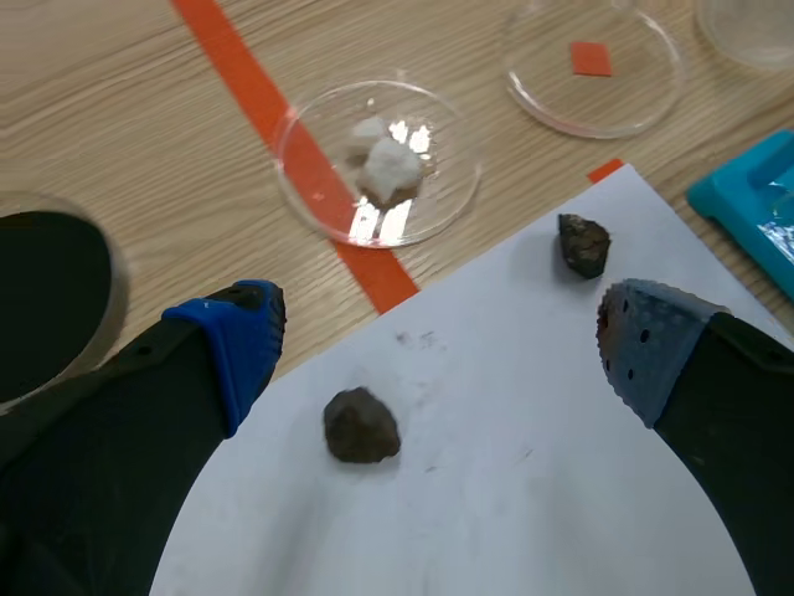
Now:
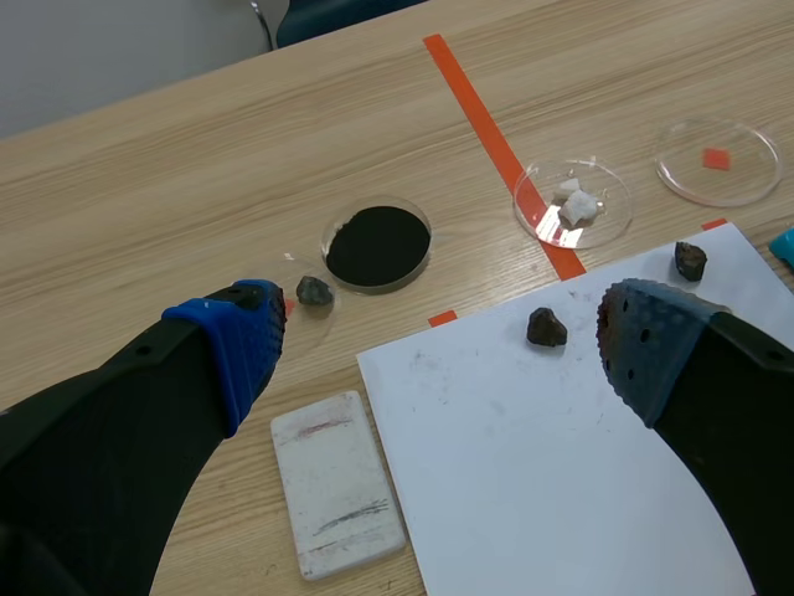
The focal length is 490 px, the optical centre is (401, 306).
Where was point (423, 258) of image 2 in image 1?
[106, 315]
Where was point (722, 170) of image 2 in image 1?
[602, 77]
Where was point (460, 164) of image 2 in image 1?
[175, 109]
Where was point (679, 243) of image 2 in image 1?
[563, 218]
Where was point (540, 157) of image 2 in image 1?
[315, 81]
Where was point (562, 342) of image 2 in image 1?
[392, 450]
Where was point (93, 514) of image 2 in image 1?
on the gripper
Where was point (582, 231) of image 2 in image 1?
[402, 212]
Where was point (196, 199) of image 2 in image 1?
out of view
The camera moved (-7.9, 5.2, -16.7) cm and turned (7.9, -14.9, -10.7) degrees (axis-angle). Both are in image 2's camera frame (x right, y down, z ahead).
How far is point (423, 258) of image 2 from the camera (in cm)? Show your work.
Same point in image 1: (106, 315)
Lens distortion: small
Without the rotation = (106, 315) rotated by (-7.9, 14.9, 10.7) degrees = (255, 340)
Disparity in x = 255 - 423 = -168 px
Pixels from centre = 255 - 401 = -146 px
Depth = (focal length * move right - pixels from centre * move ahead) / disparity = (490 * (-7.9) - (-146) * (-16.7)) / (-168) = (-3871 - 2438.2) / (-168) = -6309.2 / (-168) = 37.6 cm
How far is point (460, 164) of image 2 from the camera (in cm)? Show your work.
Same point in image 1: (175, 109)
Lens distortion: small
Without the rotation = (175, 109) rotated by (-7.9, 14.9, 10.7) degrees = (351, 172)
Disparity in x = 351 - 460 = -109 px
Pixels from centre = 351 - 401 = -50 px
Depth = (focal length * move right - pixels from centre * move ahead) / disparity = (490 * (-7.9) - (-50) * (-16.7)) / (-109) = (-3871 - 835) / (-109) = -4706 / (-109) = 43.2 cm
